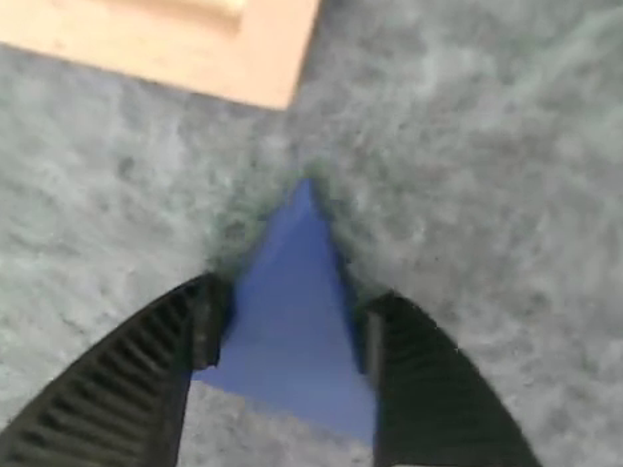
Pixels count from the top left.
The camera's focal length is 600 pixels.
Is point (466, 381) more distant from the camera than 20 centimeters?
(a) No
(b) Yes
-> (a) No
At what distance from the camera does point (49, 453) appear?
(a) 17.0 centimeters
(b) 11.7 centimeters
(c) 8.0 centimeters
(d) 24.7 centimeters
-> (c) 8.0 centimeters
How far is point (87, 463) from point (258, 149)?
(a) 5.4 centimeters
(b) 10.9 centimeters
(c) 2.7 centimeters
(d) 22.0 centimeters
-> (a) 5.4 centimeters
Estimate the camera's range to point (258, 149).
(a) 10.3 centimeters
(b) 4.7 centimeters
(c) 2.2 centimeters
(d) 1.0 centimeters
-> (a) 10.3 centimeters
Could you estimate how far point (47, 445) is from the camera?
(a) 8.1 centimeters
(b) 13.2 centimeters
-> (a) 8.1 centimeters
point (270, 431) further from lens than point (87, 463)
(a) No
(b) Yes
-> (b) Yes
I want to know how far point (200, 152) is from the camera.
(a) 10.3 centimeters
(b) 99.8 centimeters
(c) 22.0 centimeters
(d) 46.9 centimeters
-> (a) 10.3 centimeters
